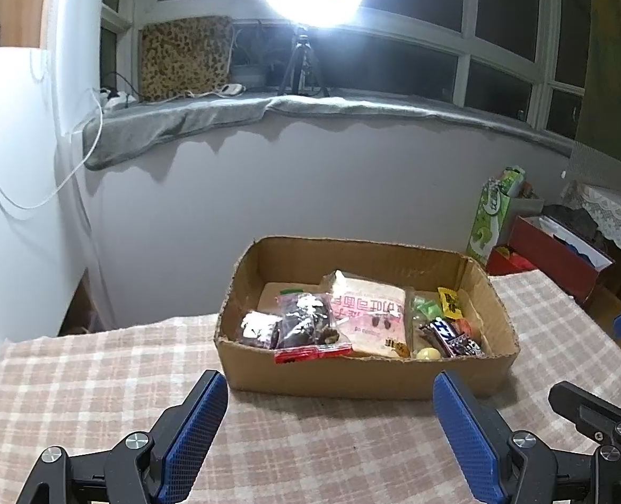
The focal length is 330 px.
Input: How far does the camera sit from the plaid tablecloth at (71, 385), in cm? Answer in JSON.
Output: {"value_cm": 24}
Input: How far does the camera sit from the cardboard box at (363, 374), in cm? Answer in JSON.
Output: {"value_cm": 23}
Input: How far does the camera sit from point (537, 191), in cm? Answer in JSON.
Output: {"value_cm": 96}
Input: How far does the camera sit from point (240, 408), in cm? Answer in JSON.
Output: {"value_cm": 25}
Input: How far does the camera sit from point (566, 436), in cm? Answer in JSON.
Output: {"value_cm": 20}
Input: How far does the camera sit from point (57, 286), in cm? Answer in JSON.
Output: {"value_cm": 50}
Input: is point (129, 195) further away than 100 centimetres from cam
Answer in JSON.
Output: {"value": false}
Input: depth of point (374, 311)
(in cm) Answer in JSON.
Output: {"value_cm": 30}
